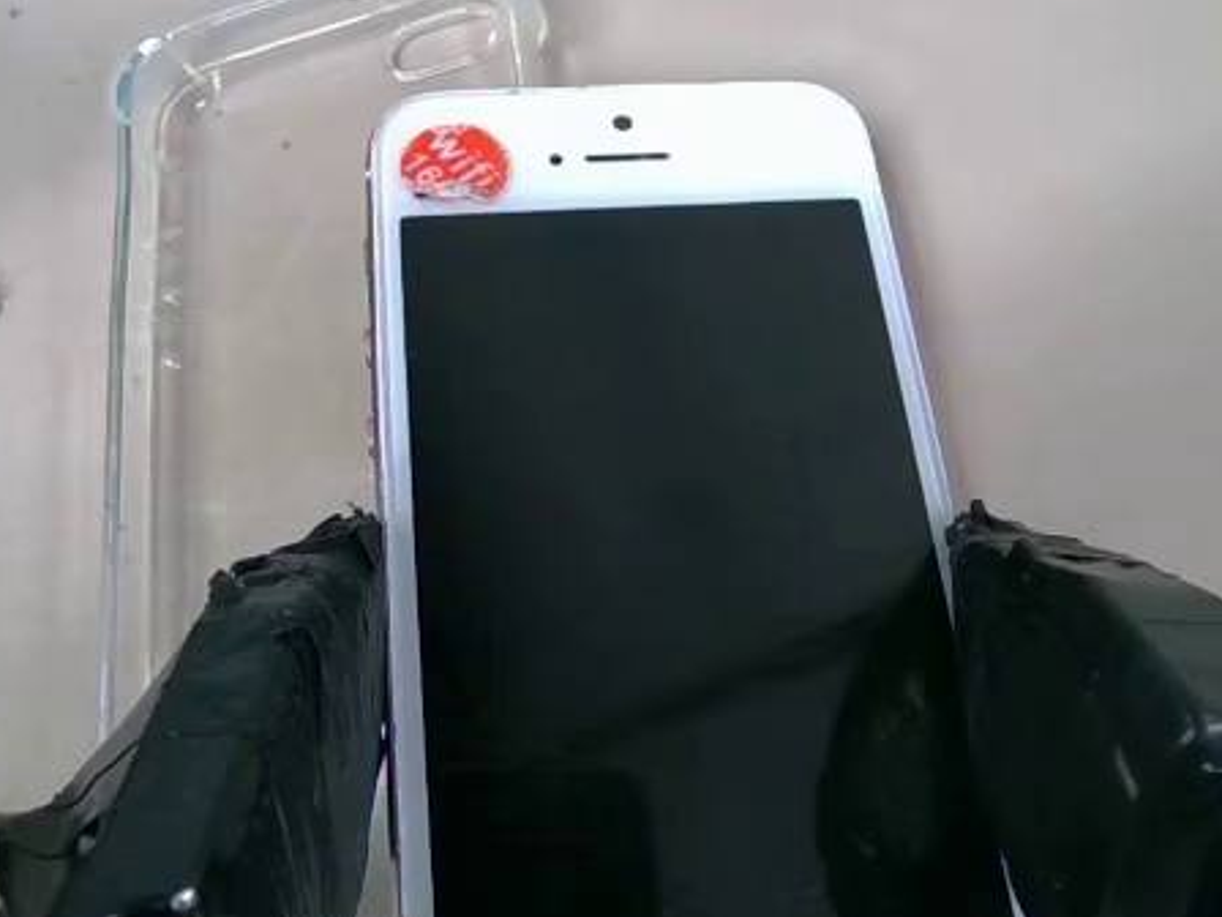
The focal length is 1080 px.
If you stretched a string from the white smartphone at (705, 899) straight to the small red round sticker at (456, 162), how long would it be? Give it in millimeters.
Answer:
83
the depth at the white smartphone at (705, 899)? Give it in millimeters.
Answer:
89
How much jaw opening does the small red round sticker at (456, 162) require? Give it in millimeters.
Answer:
12
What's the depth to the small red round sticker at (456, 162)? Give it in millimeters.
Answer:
124
